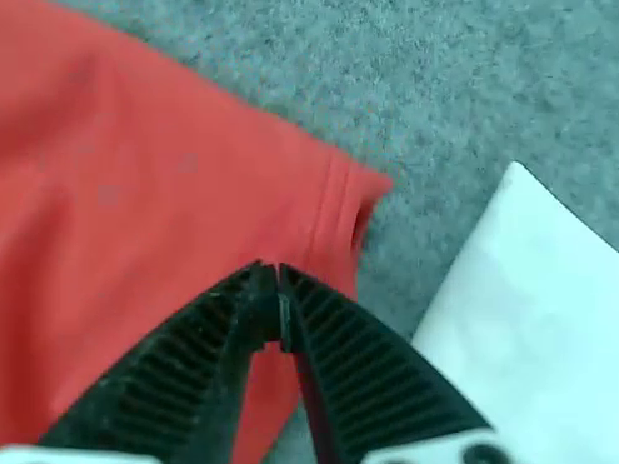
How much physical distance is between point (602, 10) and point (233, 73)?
16.4cm

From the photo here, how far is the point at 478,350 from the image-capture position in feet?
0.65

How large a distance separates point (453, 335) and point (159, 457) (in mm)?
138

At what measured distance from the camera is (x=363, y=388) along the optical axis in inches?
3.77

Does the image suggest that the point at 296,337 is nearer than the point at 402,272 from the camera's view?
Yes

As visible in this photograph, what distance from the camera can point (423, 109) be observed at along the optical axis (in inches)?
8.51

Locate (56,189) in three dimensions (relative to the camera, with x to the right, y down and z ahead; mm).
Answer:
(-73, -12, 164)

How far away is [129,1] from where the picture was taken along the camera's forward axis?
185 mm

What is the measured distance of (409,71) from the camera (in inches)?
8.42

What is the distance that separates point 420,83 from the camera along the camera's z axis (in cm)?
21.5

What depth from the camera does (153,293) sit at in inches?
6.58

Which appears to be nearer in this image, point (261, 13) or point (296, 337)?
point (296, 337)

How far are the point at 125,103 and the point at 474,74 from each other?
134 mm

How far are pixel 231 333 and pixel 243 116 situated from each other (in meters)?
0.09

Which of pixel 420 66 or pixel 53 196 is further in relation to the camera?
pixel 420 66

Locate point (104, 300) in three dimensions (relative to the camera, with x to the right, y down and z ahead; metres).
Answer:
(-0.059, 0.020, 0.164)

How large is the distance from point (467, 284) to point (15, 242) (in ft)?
0.48

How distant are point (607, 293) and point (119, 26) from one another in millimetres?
198

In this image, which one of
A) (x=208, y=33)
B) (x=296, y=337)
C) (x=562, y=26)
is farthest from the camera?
(x=562, y=26)

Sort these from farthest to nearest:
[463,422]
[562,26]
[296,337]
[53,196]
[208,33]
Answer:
[562,26] > [208,33] > [53,196] > [296,337] > [463,422]

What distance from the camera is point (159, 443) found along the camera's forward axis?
0.08 meters

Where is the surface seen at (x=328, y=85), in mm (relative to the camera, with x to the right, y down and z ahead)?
(7, -53, 204)

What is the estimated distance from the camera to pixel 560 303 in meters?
0.21
